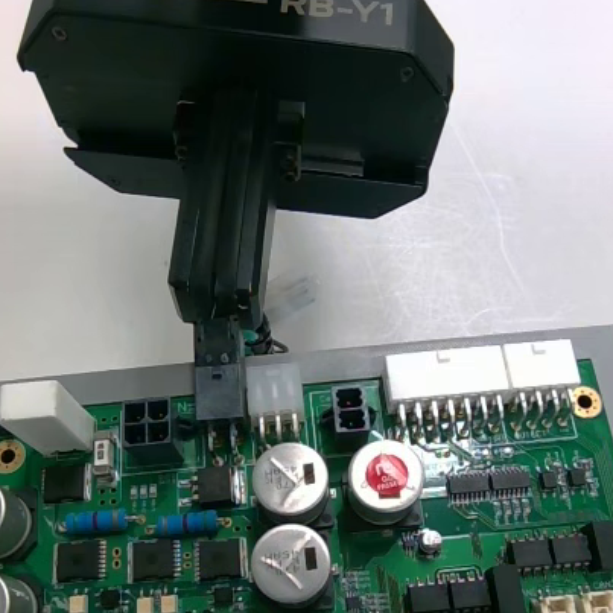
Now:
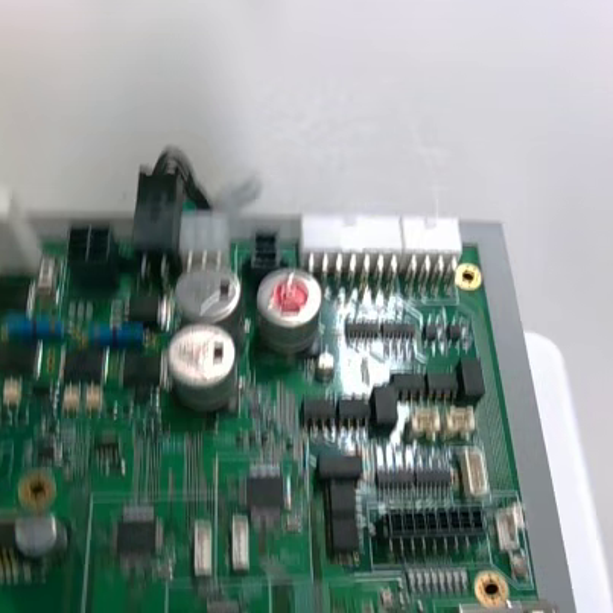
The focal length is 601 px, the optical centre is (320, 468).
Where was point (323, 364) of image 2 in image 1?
[428, 540]
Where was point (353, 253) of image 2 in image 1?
[450, 398]
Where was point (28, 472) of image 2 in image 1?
out of view
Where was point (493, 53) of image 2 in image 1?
[545, 53]
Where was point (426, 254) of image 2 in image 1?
[537, 390]
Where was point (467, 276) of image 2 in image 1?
[584, 401]
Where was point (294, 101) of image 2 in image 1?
hidden
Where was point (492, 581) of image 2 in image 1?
out of view
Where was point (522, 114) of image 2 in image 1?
[584, 120]
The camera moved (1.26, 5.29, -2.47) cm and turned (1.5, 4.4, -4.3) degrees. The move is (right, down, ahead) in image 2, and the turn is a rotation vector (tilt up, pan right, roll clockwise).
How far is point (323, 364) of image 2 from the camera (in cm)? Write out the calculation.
Same point in image 1: (428, 540)
Lens distortion: small
Without the rotation = (428, 540) rotated by (-1.5, -4.4, 4.3) degrees = (375, 561)
Disparity in y = 561 − 364 = 197 px
Pixels from centre = 561 − 468 = 93 px
Depth = (focal length × move down − pixels from centre × move ahead) / disparity = (601 × 5.29 − 93 × (-2.47)) / 197 = (3179.29 − (-229.71)) / 197 = 3409 / 197 = 17.3 cm
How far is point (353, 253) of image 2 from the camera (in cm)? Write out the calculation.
Same point in image 1: (450, 398)
Lens distortion: small
Without the rotation = (450, 398) rotated by (-1.5, -4.4, 4.3) degrees = (406, 423)
Disparity in y = 423 − 253 = 170 px
Pixels from centre = 423 − 468 = -45 px
Depth = (focal length × move down − pixels from centre × move ahead) / disparity = (601 × 5.29 − (-45) × (-2.47)) / 170 = (3179.29 − 111.15) / 170 = 3068.14 / 170 = 18.0 cm
